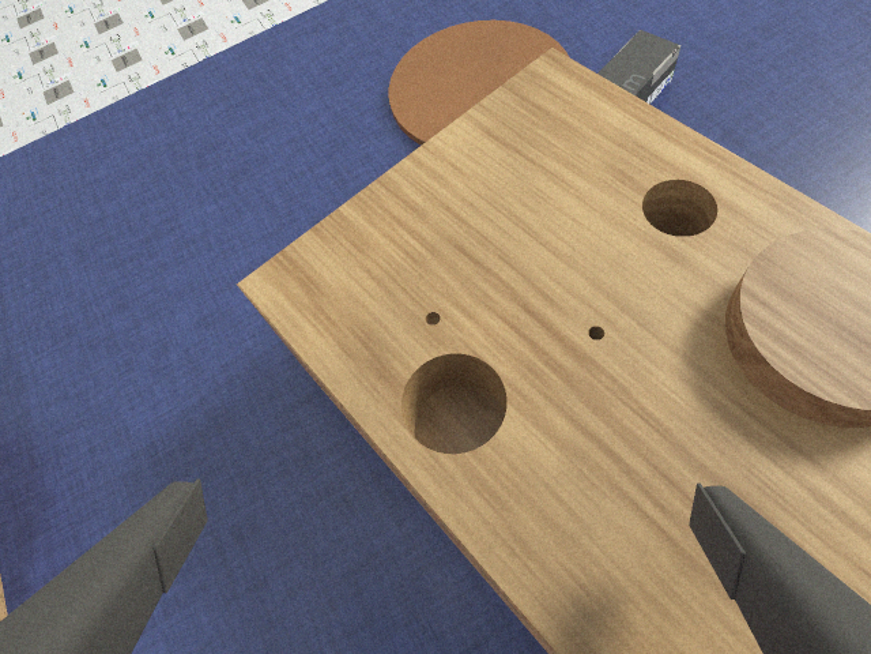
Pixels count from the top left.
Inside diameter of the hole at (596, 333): 0.4 centimeters
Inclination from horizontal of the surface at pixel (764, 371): 90 degrees
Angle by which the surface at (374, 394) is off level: 0 degrees
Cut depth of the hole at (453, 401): 2.3 centimeters
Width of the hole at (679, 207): 2.1 centimeters
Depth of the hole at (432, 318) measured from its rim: 0.3 centimeters
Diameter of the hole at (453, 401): 2.8 centimeters
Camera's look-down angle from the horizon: 62 degrees
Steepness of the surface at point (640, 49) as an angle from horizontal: 0 degrees
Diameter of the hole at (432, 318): 0.4 centimeters
